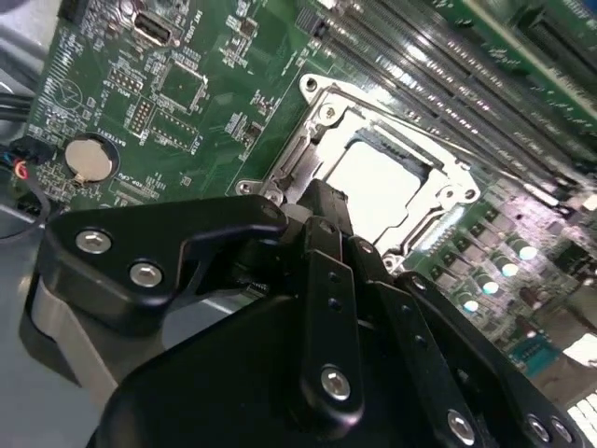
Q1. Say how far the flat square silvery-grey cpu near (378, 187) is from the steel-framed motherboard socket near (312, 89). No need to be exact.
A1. 0.05 m

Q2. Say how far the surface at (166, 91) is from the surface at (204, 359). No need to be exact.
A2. 0.13 m

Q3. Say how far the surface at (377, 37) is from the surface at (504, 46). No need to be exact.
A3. 0.05 m

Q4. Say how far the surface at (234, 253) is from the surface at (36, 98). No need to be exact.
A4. 0.12 m

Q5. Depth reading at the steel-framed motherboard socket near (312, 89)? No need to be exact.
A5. 0.16 m

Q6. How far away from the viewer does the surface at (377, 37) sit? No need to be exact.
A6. 0.15 m

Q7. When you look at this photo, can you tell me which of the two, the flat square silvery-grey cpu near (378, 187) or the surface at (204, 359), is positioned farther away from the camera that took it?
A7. the flat square silvery-grey cpu near (378, 187)

